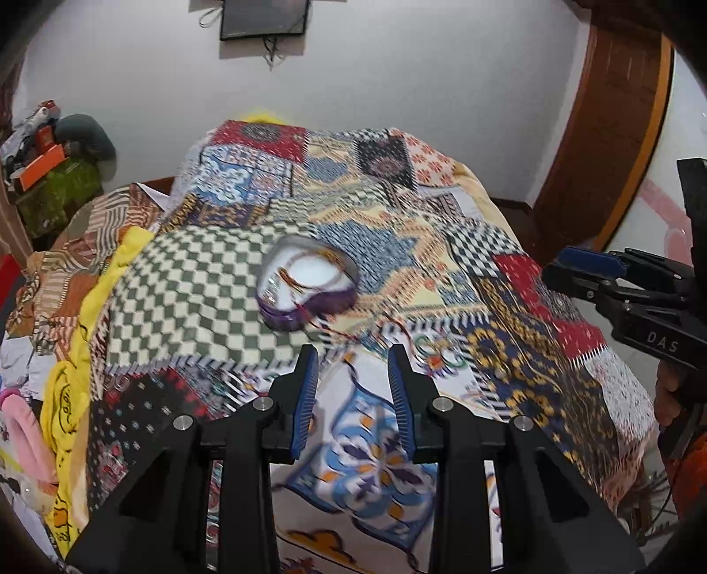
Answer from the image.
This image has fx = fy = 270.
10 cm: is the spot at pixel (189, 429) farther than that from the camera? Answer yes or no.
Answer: No
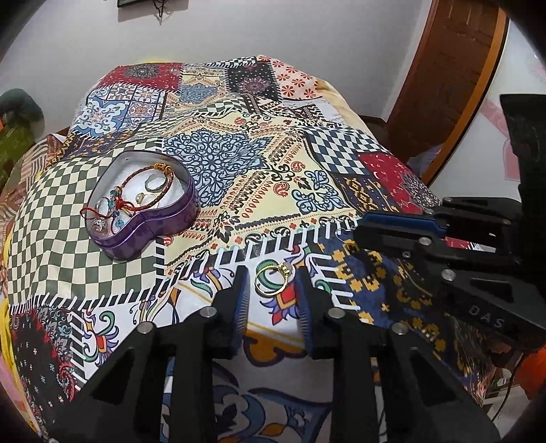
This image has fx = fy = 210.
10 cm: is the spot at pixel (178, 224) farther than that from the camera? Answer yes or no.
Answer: Yes
